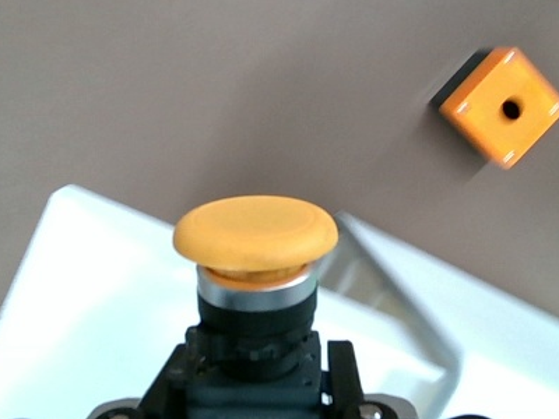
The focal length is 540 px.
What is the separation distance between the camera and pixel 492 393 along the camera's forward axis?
0.251 meters

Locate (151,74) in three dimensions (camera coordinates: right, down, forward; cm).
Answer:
(-11.4, -12.1, 48.1)

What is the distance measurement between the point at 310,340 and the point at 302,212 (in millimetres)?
33

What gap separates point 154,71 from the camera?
48.0cm

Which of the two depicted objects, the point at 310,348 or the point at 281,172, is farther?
the point at 281,172

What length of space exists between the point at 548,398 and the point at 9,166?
1.502 feet

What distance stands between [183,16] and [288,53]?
0.324 feet

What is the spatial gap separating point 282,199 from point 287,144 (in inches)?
14.56

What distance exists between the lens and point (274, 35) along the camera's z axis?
1.578 feet

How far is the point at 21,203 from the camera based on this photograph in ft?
1.649

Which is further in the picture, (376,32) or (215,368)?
(376,32)

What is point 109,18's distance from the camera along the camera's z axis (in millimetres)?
463

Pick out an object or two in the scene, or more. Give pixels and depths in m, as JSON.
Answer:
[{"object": "white drawer", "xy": [71, 298], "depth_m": 0.279}, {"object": "yellow button", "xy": [253, 233], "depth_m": 0.128}]

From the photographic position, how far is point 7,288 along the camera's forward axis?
20.73 inches

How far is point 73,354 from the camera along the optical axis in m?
0.282

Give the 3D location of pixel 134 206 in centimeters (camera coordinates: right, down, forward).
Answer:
(-13.6, -0.4, 51.5)

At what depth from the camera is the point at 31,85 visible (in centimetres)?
47.3

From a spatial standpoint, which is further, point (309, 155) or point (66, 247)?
point (309, 155)
